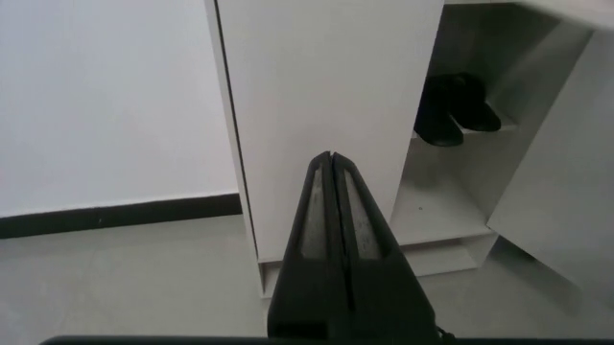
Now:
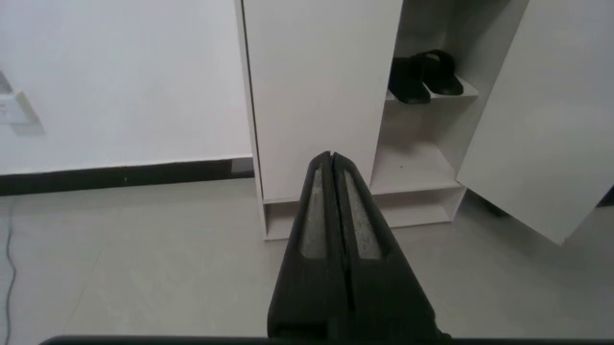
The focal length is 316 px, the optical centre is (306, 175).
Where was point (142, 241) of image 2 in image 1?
[115, 299]
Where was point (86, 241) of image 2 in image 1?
[48, 302]
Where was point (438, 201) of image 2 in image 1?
[464, 245]
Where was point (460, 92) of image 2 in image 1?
[498, 127]
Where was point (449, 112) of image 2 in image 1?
[477, 144]
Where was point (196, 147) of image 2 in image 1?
[180, 183]
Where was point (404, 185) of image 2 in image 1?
[426, 234]
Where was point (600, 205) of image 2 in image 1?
out of view
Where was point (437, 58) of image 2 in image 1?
[463, 82]
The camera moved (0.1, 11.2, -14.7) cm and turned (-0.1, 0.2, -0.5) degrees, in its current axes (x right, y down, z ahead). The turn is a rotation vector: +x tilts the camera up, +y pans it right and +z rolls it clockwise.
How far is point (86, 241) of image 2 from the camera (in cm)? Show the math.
Same point in image 1: (48, 302)
Lens distortion: small
With the camera's turn undone = (48, 302) rotated by (0.1, -0.2, 0.5) degrees = (45, 299)
Shift in y = 299 - 241 = 58 px
Pixels from centre = 299 - 175 = 124 px
Depth = (focal length * move down - pixels from centre * move ahead) / shift = (316 * 11.2 - 124 * (-14.7)) / 58 = (3539.2 - (-1822.8)) / 58 = 5362 / 58 = 92.4 cm
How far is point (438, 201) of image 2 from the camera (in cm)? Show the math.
Same point in image 1: (464, 245)
Lens distortion: small
With the camera's turn undone = (464, 245) rotated by (0.1, -0.2, 0.5) degrees = (462, 246)
Shift in y = 246 - 201 = 45 px
Pixels from centre = 246 - 175 = 71 px
Depth = (focal length * move down - pixels from centre * move ahead) / shift = (316 * 11.2 - 71 * (-14.7)) / 45 = (3539.2 - (-1043.7)) / 45 = 4582.9 / 45 = 101.8 cm
